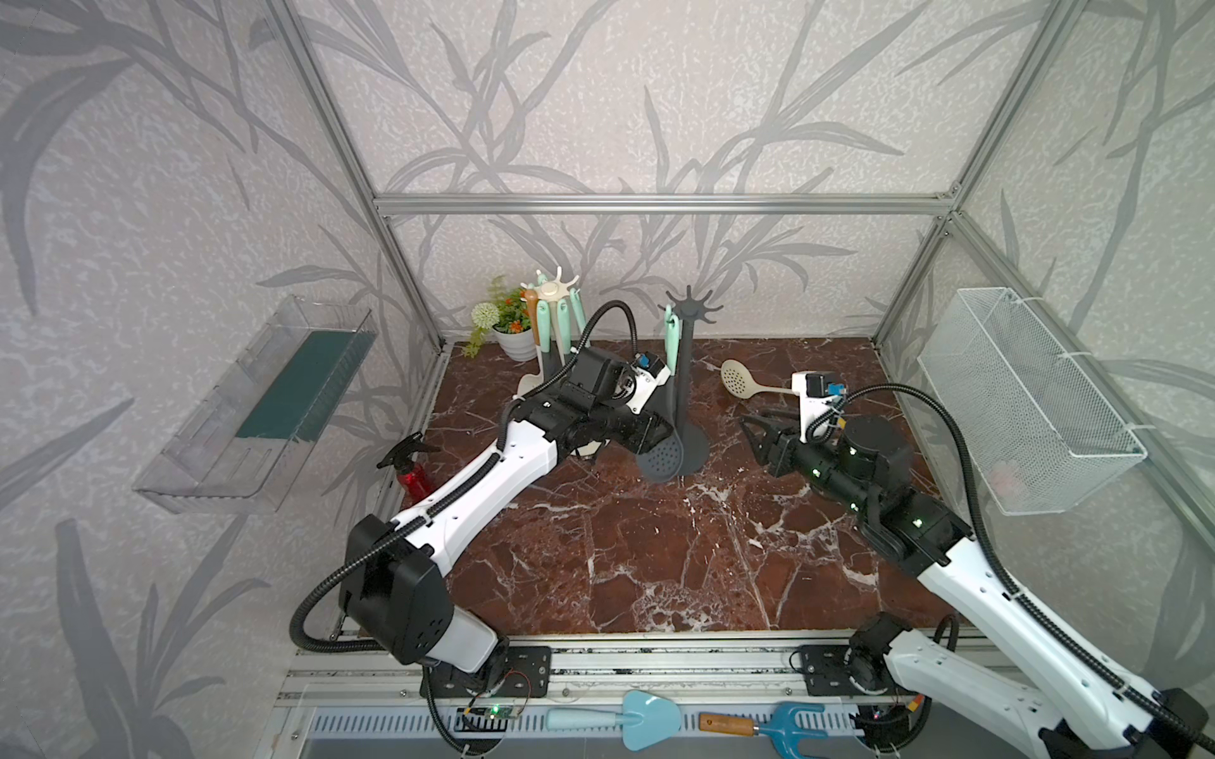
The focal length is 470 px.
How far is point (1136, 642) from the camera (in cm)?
63.8
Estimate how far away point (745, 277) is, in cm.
113.7
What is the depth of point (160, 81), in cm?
55.3
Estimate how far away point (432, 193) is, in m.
0.956
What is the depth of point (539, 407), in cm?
57.5
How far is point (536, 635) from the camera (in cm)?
79.5
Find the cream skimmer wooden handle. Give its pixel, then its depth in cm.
(532, 295), 72.7 cm
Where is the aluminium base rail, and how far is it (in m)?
(697, 668), 0.764 m
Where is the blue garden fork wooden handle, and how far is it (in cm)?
(785, 712), 69.9 cm
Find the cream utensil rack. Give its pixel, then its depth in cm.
(554, 290), 74.3 cm
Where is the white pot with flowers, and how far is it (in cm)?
(512, 336), 109.7 cm
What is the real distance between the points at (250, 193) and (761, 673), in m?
1.084
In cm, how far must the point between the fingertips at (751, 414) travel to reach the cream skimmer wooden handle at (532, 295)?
38.3
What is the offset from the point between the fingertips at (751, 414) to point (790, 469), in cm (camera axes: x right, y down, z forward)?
3.8, 7.0, -6.6
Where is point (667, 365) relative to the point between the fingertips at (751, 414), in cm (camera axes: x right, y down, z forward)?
-12.4, -7.5, 3.1
